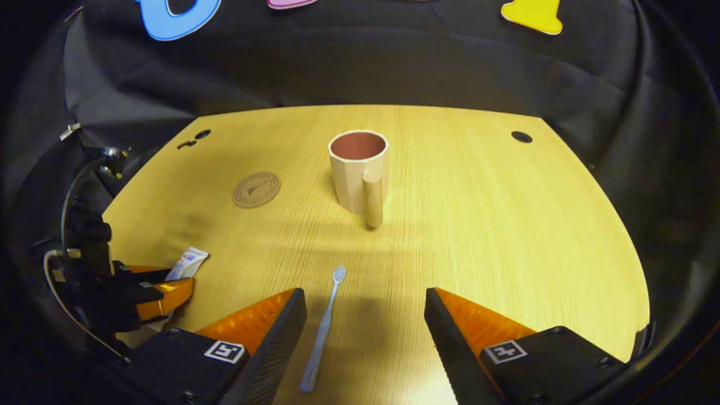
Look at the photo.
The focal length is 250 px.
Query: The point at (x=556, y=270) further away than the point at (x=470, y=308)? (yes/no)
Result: yes
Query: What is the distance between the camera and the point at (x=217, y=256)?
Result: around 0.307 m
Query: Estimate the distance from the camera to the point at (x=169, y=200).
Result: around 0.400 m
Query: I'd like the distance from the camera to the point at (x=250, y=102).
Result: around 0.603 m
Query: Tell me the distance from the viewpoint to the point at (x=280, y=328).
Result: around 0.102 m
